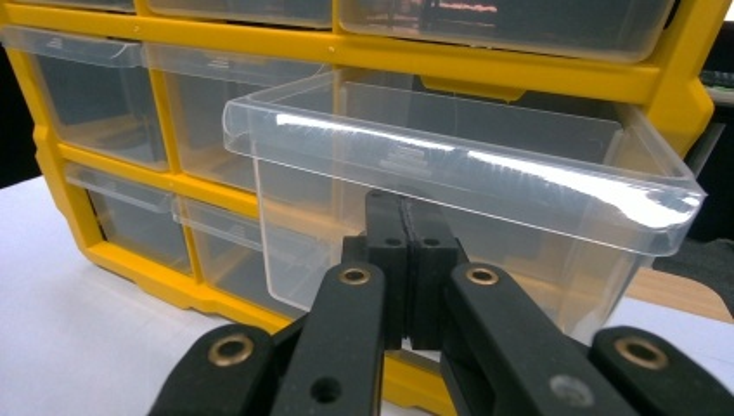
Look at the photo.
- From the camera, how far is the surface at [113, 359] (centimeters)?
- 26.2 cm from the camera.
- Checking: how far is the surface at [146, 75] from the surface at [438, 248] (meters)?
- ~0.225 m
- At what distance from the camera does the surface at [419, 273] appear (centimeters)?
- I'd say 8.3 cm.
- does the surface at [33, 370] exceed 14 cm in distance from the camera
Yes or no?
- yes
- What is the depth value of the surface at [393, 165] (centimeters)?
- The depth is 9.1 cm.
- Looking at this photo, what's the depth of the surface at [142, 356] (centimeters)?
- About 26.6 cm from the camera.
